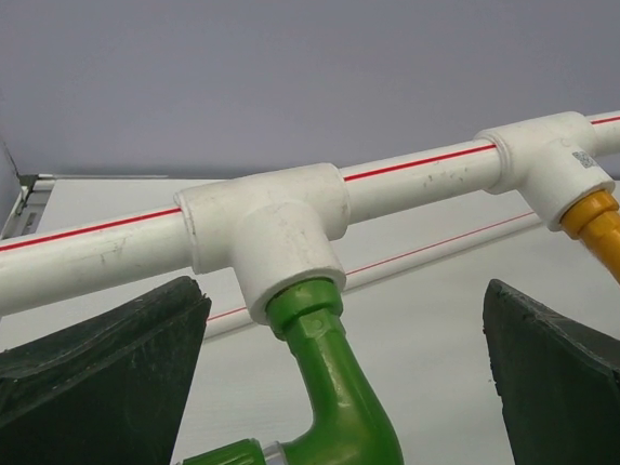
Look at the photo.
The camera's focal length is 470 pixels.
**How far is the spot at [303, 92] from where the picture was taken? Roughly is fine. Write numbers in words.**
Twenty-six inches.

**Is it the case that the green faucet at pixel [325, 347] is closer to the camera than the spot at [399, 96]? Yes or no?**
Yes.

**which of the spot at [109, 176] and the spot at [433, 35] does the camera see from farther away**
The spot at [109, 176].

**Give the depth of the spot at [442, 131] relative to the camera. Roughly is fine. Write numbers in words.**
Twenty-nine inches.

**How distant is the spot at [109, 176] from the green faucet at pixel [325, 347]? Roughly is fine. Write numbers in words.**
Twenty-nine inches.

